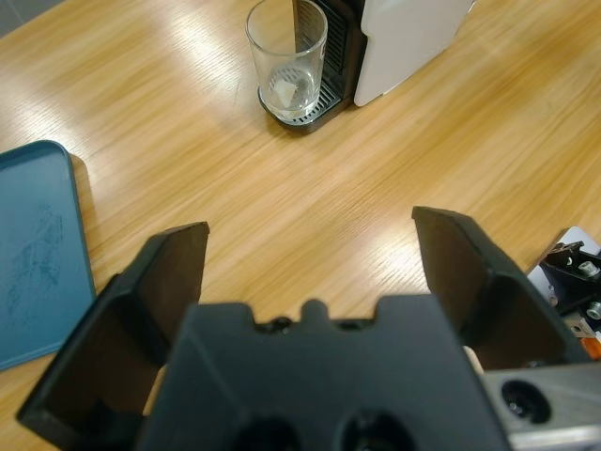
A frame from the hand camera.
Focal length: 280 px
**Question:** Hey, which is nearer the camera, the spot at pixel (291, 209) or the spot at pixel (461, 387)?
**Answer:** spot at pixel (461, 387)

**Question:** Give me the depth of the spot at pixel (40, 215). I need it in inches.
**Answer:** 11.9

**Question:** What's the z-distance of the spot at pixel (512, 245) from the camera (inches)?
**Answer:** 12.3

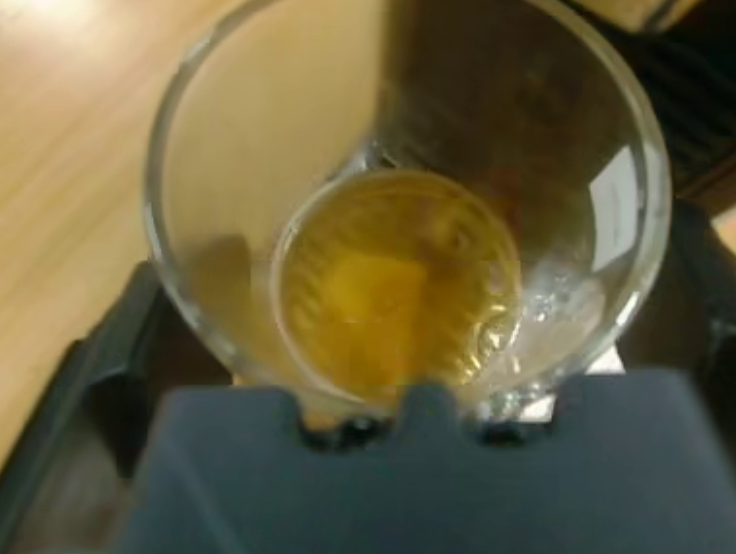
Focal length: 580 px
**Question:** Hey, which is nearer the camera, the spot at pixel (672, 72) or the spot at pixel (43, 102)?
**Answer:** spot at pixel (672, 72)

**Question:** Give me the depth of the spot at pixel (700, 82). I need it in inches.
**Answer:** 3.5

**Question:** What's the z-distance of the spot at pixel (150, 109) from the camera (inches)?
**Answer:** 7.8

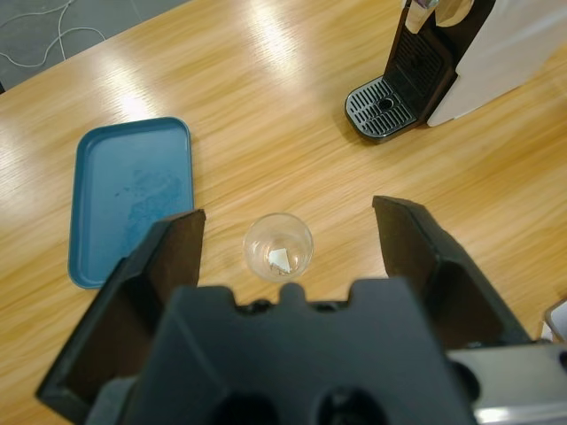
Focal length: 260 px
**Question:** Give me the depth of the tumbler at (277, 248). I need it in inches.
**Answer:** 13.7

**Question:** What's the z-distance of the spot at pixel (132, 234) from the camera (inches)?
**Answer:** 14.3

